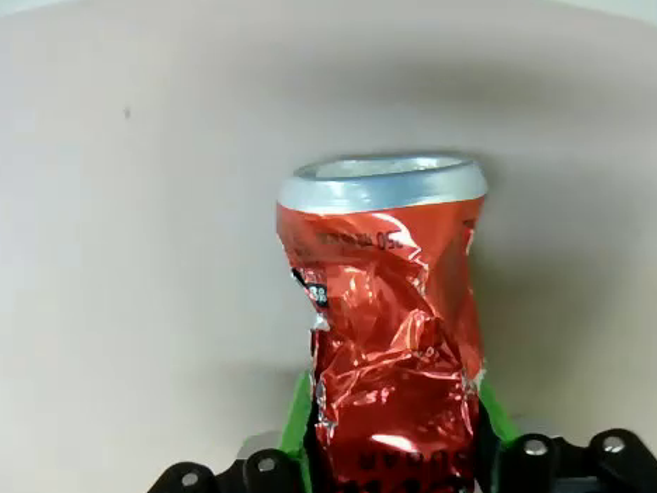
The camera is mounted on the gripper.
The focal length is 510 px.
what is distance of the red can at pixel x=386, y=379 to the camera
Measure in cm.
About 10.6 centimetres.
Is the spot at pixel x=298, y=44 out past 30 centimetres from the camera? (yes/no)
No.
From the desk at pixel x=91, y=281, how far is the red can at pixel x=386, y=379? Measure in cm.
About 9.7 centimetres.
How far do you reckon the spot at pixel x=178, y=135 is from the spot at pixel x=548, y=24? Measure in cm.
About 10.1 centimetres.
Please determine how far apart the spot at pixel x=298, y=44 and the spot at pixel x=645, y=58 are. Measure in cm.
About 8.9 centimetres.
